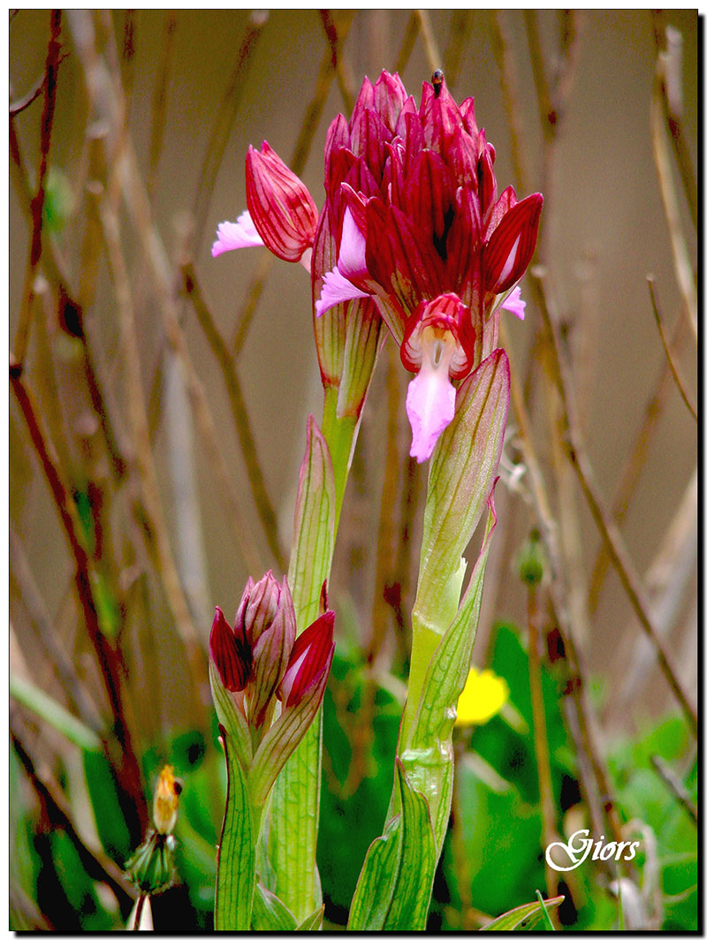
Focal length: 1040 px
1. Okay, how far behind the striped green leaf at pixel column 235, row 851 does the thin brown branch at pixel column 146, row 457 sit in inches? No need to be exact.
2 inches behind.
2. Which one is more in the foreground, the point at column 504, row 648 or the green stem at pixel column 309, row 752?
The green stem at pixel column 309, row 752 is nearer the lens.
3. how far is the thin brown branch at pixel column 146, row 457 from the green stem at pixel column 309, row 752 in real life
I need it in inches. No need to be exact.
Around 3 inches.
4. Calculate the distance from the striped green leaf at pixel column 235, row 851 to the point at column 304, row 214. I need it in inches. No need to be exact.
About 3 inches.
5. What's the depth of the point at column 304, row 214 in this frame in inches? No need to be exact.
I'd say 5 inches.
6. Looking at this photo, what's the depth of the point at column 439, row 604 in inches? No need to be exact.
Somewhere near 5 inches.
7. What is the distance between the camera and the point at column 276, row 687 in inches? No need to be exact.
Its depth is about 5 inches.
